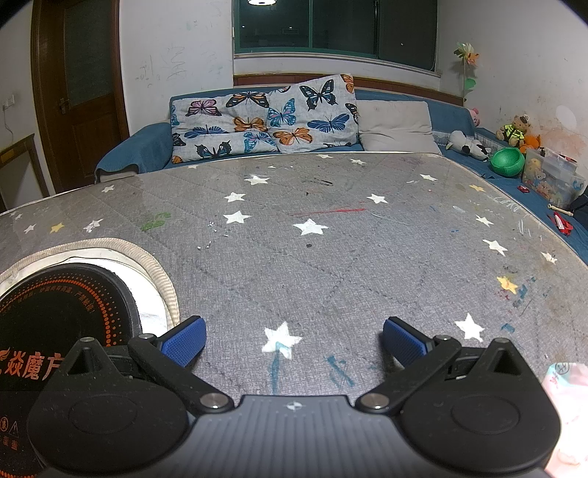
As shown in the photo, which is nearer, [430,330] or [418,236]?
[430,330]

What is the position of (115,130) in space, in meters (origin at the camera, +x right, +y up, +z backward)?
(-1.408, 0.962, -1.623)

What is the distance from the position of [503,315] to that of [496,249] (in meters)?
0.11

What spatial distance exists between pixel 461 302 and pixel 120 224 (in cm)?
37.4

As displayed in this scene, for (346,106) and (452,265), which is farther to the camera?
(346,106)

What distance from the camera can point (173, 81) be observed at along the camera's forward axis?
4.505 ft

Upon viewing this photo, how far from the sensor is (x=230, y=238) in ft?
0.84

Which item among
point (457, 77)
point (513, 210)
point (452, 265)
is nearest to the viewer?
point (452, 265)

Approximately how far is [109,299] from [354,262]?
203mm

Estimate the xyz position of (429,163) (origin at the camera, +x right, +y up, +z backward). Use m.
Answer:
(0.263, 0.177, -0.465)

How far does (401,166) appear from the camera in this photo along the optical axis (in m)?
0.44

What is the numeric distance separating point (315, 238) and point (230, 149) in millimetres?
1237

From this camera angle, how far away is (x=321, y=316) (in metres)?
0.19

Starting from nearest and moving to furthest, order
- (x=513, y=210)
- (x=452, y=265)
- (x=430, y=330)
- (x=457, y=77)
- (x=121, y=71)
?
(x=430, y=330), (x=452, y=265), (x=513, y=210), (x=121, y=71), (x=457, y=77)

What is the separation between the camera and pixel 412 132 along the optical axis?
4.871 ft

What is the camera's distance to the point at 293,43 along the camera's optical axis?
184.6cm

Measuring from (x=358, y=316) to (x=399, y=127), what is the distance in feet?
5.44

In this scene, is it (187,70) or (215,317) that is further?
(187,70)

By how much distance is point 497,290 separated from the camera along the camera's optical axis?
20.3 centimetres

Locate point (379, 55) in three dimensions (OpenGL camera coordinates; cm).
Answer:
(78.7, 185.6, -195.5)

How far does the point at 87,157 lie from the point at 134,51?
3.268 ft

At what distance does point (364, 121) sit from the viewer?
148.5cm

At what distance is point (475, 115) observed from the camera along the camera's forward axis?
5.363ft
